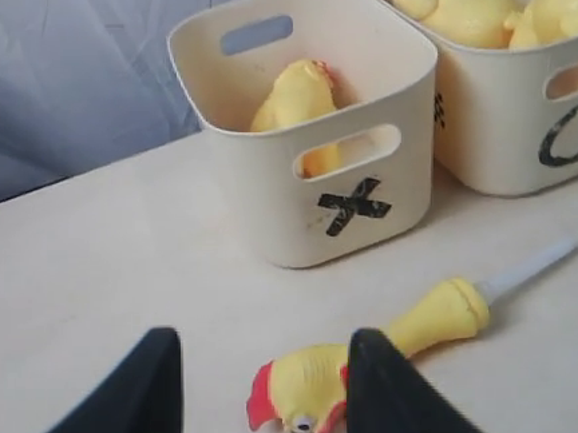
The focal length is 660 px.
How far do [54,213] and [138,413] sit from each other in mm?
615

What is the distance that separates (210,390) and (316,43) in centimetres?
36.4

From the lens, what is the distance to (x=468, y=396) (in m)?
0.43

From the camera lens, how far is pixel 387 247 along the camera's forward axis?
0.54 metres

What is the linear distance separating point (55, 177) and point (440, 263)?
2.182ft

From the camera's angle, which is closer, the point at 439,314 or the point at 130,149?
the point at 439,314

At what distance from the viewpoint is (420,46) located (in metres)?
0.50

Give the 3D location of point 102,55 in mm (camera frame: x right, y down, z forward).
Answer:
(-232, -200, 807)

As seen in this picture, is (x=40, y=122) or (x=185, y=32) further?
(x=40, y=122)

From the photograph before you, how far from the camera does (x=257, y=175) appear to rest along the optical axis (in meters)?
0.46

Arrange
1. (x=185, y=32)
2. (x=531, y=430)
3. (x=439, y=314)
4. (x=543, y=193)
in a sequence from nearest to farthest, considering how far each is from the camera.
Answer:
(x=531, y=430), (x=439, y=314), (x=543, y=193), (x=185, y=32)

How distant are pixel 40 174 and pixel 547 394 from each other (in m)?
0.78

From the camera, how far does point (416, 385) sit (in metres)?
0.10

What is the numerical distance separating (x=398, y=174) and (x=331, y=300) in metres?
0.11

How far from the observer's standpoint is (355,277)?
0.52 metres

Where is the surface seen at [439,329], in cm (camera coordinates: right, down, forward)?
(9.8, 7.4, 43.9)

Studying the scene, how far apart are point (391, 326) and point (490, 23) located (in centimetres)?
27.4

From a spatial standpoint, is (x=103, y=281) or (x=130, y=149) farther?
(x=130, y=149)

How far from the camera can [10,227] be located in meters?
0.65

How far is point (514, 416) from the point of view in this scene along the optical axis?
16.18 inches

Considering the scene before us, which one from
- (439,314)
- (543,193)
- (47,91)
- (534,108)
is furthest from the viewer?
(47,91)

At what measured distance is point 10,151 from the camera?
92.9cm

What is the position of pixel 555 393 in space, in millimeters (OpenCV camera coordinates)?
(163, 108, 418)
